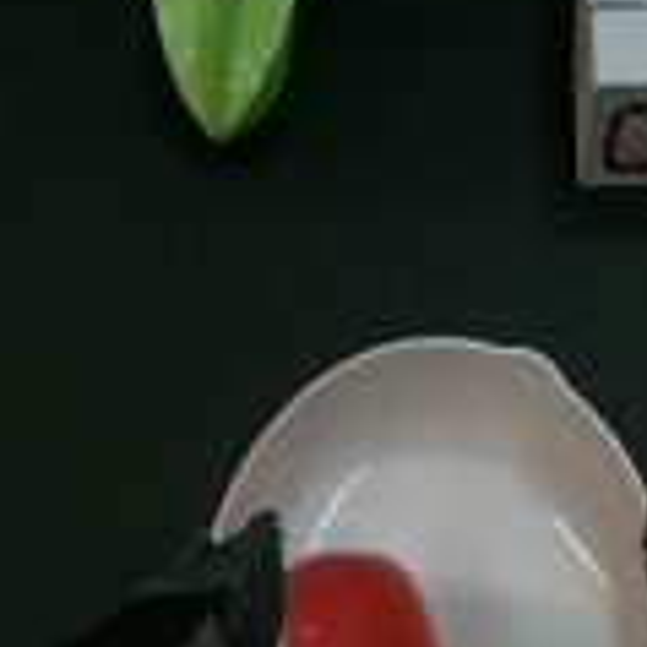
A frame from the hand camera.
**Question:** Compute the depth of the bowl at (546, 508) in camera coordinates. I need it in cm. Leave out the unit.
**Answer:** 21.4

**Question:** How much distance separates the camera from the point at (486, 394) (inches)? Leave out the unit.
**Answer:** 8.6

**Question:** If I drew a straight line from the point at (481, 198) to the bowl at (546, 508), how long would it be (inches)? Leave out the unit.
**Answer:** 3.2

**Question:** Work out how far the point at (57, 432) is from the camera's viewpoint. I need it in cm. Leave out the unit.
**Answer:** 25.1

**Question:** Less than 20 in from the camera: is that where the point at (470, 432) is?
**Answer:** Yes

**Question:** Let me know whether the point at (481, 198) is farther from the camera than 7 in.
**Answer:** Yes

